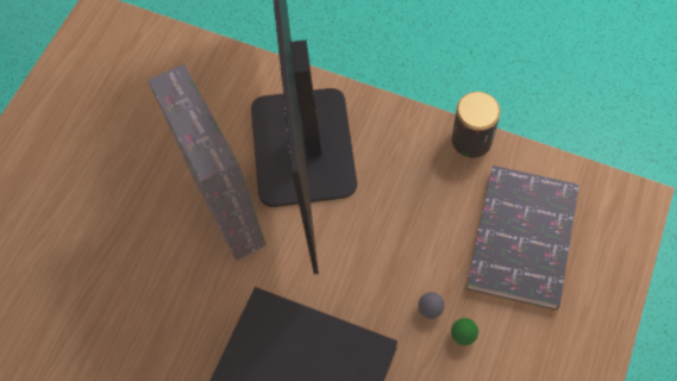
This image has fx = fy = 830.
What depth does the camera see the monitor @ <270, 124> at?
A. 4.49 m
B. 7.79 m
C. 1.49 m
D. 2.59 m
C

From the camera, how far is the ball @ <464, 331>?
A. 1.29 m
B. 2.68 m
A

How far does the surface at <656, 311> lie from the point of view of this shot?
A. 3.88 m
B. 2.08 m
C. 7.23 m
B

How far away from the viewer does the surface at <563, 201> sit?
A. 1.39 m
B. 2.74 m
A

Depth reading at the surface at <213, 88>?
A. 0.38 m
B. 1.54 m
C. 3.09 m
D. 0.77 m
B

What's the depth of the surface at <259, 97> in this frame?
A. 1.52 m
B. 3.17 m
A

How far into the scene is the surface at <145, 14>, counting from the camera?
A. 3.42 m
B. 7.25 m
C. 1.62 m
C

